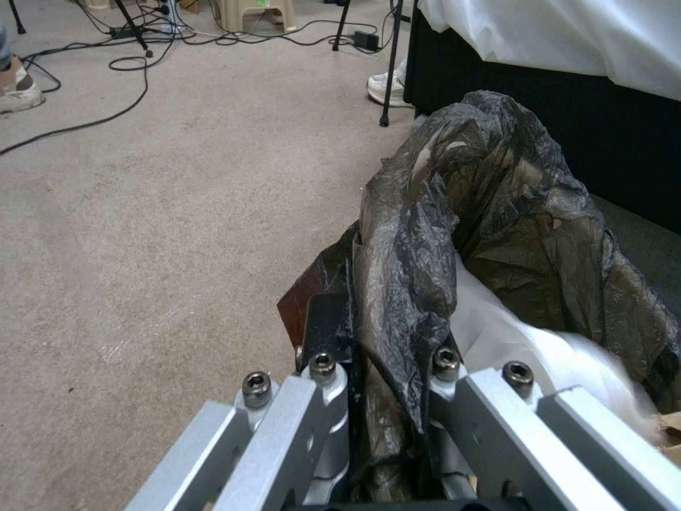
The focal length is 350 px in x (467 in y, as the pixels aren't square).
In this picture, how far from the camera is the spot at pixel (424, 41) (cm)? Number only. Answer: 69.0
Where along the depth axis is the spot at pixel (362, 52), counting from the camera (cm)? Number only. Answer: 163.9
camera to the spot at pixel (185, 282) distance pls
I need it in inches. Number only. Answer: 26.5
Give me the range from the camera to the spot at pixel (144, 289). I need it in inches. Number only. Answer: 25.8
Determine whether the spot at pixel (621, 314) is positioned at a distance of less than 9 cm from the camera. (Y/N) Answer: N
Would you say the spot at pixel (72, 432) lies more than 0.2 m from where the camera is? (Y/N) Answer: Y
